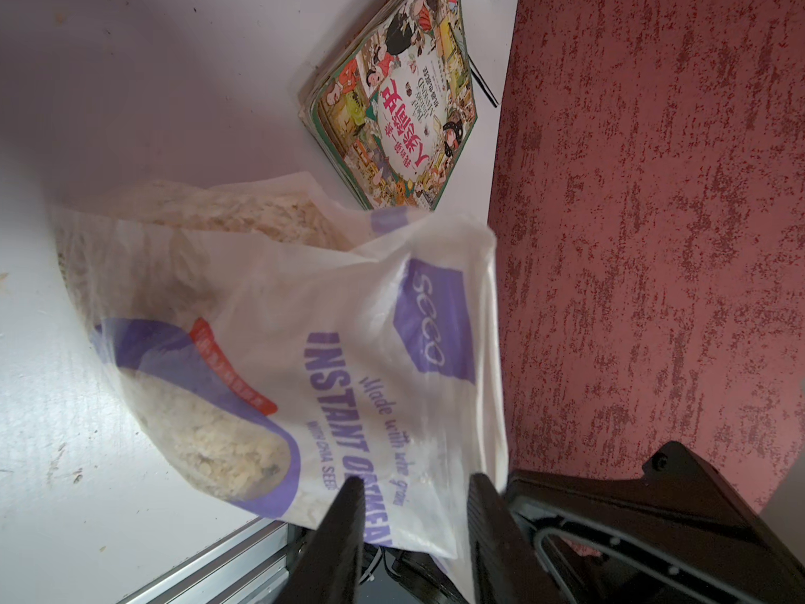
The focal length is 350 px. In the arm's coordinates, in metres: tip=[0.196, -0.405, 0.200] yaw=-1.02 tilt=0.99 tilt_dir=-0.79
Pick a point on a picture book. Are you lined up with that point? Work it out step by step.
Picture book: at (395, 98)
Spot straight below the gripper: (136, 336)
Gap right in the picture ~ 0.221 m
Gap up in the picture ~ 0.147 m
Picture right, in the arm's axes = (cos(yaw), sin(yaw)) = (cos(-1.02), sin(-1.02)) = (0.523, -0.852)
Picture up, in the arm's axes = (-sin(yaw), cos(yaw)) = (0.852, 0.523)
Move = gap right * picture right + gap up * picture up = 0.221 * (0.523, -0.852) + 0.147 * (0.852, 0.523) = (0.241, -0.111) m
Target = tip + move = (0.196, -0.405) + (0.241, -0.111) = (0.437, -0.516) m
Length of the move = sqrt(0.241**2 + (-0.111)**2) = 0.265 m
Lined up (within 0.02 m)? 0.265 >= 0.02, so no
